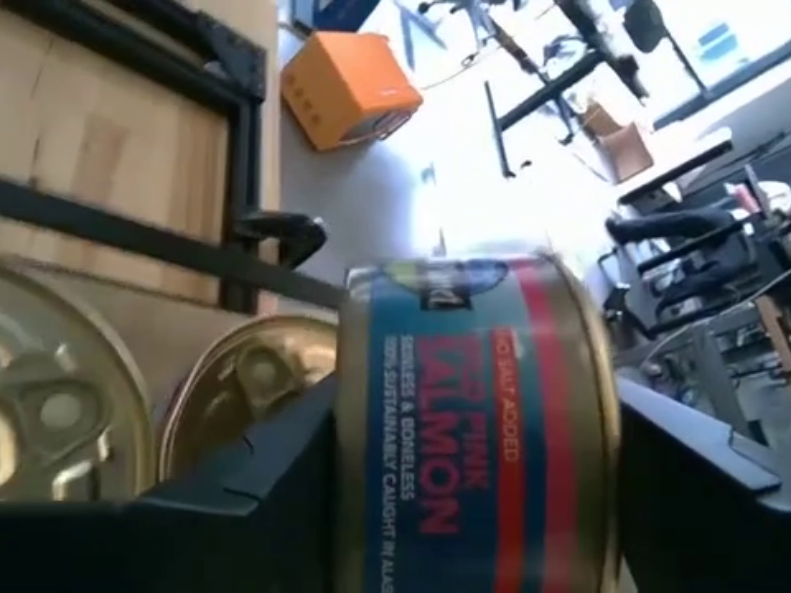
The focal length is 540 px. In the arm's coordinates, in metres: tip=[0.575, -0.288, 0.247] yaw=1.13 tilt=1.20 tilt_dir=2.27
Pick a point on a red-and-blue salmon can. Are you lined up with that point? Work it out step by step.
Red-and-blue salmon can: at (475, 430)
Going straight down, the gripper lands at: (60, 558)
Gap right in the image ≈ -0.020 m (as if seen from straight overhead; perspective puts the point's pixel right of the landing spot)
Gap up in the image ≈ -0.019 m (as if seen from straight overhead; perspective puts the point's pixel above the landing spot)
Image right, in the arm's axes = (cos(yaw), sin(yaw)) = (cos(1.13), sin(1.13)) = (0.427, 0.904)
Image up, in the arm's axes = (-sin(yaw), cos(yaw)) = (-0.904, 0.427)
Move = gap right × image right + gap up × image up = -0.020 × (0.427, 0.904) + (-0.019) × (-0.904, 0.427) = (0.009, -0.026) m
New position = tip + move = (0.575, -0.288) + (0.009, -0.026) = (0.584, -0.314) m
Distance to move = √(0.009² + (-0.026)²) = 0.028 m
Lined up (within 0.02 m)? 0.028 ≥ 0.02, so no
